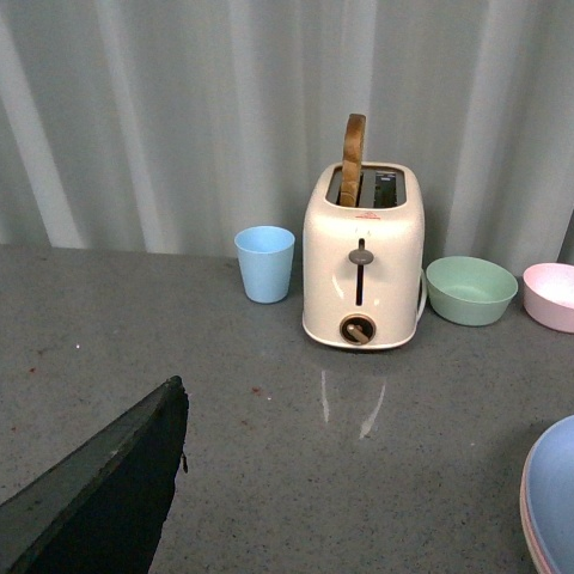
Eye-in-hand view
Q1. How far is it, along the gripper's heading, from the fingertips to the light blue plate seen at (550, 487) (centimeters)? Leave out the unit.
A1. 17.8

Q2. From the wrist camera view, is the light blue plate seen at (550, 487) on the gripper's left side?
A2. No.

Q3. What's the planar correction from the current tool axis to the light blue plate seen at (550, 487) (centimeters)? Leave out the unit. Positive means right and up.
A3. [16.4, -26.1]

